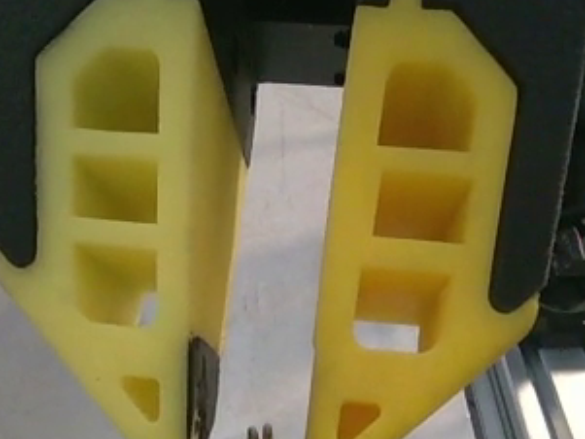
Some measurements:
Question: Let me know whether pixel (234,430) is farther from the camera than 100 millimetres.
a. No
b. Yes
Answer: b

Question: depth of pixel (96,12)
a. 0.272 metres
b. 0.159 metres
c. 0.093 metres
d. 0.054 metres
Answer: c

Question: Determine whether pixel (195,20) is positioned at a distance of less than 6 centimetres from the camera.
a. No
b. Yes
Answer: a

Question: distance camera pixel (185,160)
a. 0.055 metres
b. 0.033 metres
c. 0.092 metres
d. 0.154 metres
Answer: c

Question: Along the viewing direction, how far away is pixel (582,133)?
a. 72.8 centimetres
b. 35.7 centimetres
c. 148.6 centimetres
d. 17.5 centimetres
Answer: b

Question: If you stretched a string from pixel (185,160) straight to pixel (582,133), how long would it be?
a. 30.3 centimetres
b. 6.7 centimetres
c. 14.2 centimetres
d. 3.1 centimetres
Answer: a

